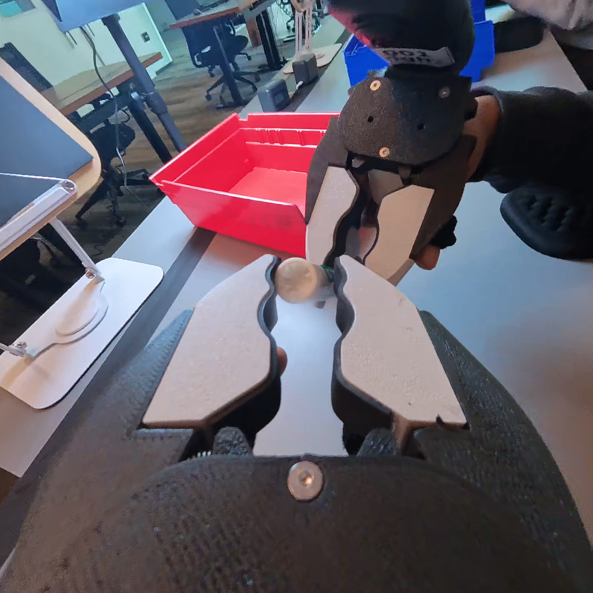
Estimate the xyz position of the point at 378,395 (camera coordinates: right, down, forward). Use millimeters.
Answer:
(19, 23, 69)

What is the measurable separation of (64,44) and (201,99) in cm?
208.2

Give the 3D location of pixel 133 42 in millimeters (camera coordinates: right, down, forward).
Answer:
(-2621, -4090, 4578)

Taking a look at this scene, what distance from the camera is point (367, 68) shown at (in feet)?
1.981

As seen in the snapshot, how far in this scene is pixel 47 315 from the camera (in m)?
0.464

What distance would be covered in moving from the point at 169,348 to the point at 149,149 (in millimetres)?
3485

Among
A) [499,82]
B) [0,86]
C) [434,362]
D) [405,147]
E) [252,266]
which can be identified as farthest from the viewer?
[499,82]

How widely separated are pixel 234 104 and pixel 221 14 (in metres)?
0.816

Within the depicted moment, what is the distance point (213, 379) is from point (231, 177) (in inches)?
21.82

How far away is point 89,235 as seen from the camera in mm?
2106

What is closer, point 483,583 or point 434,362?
point 483,583

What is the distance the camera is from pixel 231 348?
8.2cm

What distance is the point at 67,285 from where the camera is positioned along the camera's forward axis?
5.754 feet

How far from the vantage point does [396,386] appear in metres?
0.071

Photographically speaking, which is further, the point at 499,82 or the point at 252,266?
the point at 499,82

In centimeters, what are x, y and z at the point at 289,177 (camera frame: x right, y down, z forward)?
(-1.3, -22.4, 53.5)

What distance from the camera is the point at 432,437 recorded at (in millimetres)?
61

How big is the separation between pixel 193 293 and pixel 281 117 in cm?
32.4

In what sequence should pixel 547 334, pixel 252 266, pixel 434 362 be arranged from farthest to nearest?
pixel 547 334
pixel 252 266
pixel 434 362

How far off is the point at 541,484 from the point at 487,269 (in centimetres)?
31.7

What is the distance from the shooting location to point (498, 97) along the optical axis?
196mm

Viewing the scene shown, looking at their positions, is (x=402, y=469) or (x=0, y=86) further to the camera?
(x=0, y=86)

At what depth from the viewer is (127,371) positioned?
76 millimetres
